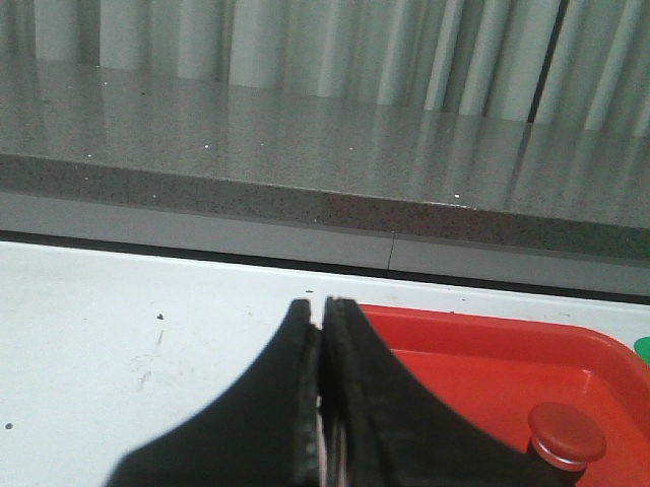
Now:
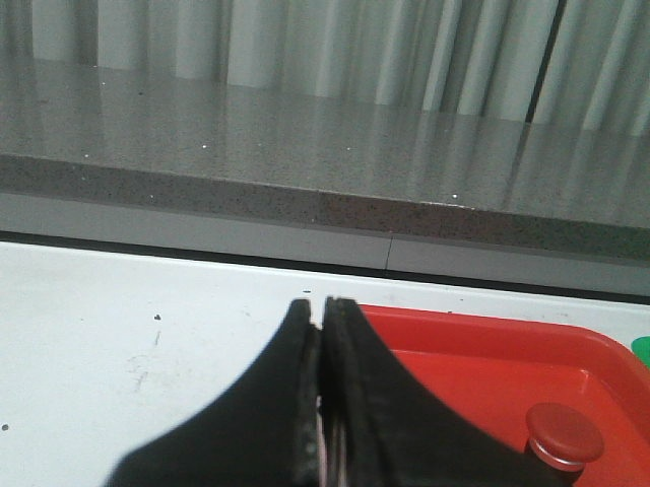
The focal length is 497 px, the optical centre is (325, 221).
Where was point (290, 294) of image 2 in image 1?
[291, 294]
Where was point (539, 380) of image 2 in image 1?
[542, 380]
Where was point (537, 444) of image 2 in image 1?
[540, 444]
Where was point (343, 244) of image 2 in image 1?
[345, 243]
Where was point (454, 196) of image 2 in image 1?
[456, 196]
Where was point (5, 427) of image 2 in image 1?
[9, 426]
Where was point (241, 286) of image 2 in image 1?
[243, 286]
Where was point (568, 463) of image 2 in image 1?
[570, 462]
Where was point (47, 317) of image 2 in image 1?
[50, 316]
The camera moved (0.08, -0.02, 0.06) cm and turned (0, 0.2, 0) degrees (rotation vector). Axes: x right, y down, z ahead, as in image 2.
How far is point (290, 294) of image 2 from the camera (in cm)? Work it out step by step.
Same point in image 1: (291, 294)
Lens distortion: small
Corrected for the turn = (291, 294) rotated by (0, -0.2, 0) degrees = (289, 294)
Shift in x = 289 - 290 = -1 px, too small to triangulate
Estimated depth ≈ 50.3 cm
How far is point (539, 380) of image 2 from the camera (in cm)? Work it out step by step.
Same point in image 1: (542, 380)
Lens distortion: small
Corrected for the turn = (542, 380) rotated by (0, -0.2, 0) degrees = (540, 380)
Shift in x = 540 - 539 = 1 px, too small to triangulate
Estimated depth ≈ 42.3 cm
